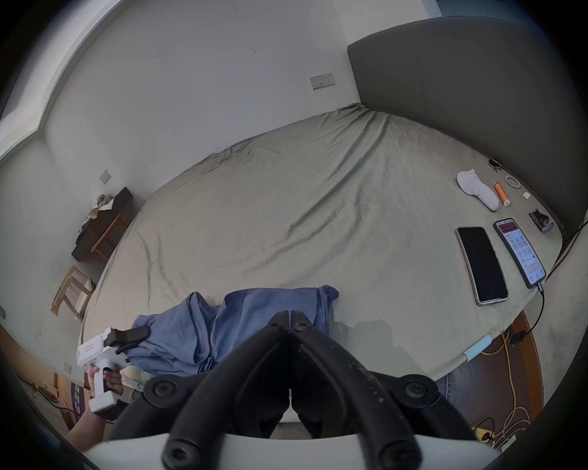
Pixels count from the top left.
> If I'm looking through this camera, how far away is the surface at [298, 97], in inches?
43.3 in
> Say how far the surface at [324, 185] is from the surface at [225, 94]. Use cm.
118.5 cm
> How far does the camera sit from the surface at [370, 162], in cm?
50.4 cm
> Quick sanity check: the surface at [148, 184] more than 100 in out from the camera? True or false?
false
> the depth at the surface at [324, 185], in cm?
49.0 cm
